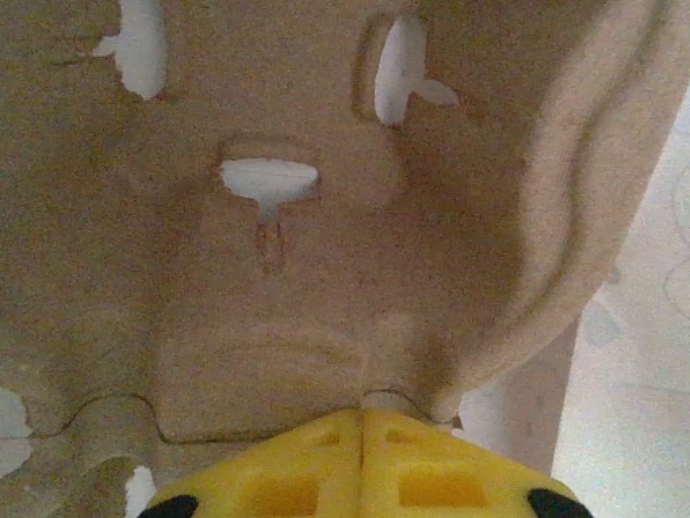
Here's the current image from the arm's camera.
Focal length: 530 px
estimated depth of the spot at pixel (472, 369): 85mm
estimated depth of the spot at pixel (570, 231): 75mm
estimated depth of the spot at pixel (489, 280): 84mm
